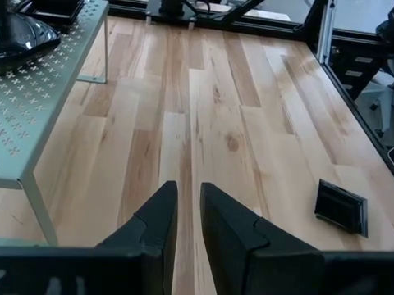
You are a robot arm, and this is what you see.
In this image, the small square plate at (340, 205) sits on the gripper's right.
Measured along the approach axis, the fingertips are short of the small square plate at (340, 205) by 8.0 inches.
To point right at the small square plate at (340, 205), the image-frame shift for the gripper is down.
